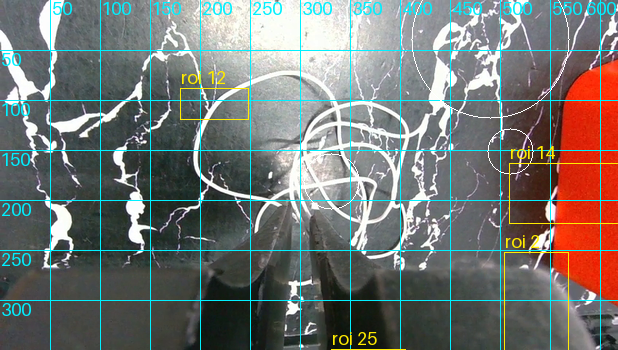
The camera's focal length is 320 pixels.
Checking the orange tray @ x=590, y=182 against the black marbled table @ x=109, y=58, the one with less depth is the black marbled table.
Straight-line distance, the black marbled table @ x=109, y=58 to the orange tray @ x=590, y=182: 31.0 centimetres.
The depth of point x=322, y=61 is 16.4 centimetres.
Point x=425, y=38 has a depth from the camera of 17.7 centimetres.
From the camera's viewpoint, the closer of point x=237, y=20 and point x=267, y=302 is point x=267, y=302.
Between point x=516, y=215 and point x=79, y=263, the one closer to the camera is point x=79, y=263.
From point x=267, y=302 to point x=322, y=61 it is 13.3 centimetres.
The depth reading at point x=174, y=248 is 17.2 centimetres.
